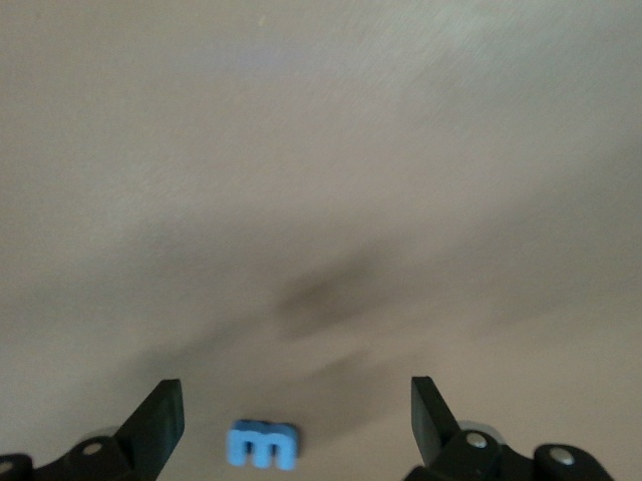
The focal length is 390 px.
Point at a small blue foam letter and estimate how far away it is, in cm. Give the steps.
Pixel: (264, 445)
Endpoints: (227, 441), (298, 447)
Size in the image = sqrt((298 - 227)^2 + (447 - 441)^2) = 71 px
Actual size ≈ 3.9 cm
Distance from the camera = focal length * actual size / size in the image = 390 * 3.9 / 71 = 21.4 cm
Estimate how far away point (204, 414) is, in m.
0.22
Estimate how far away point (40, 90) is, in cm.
17.9
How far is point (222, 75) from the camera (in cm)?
17.5
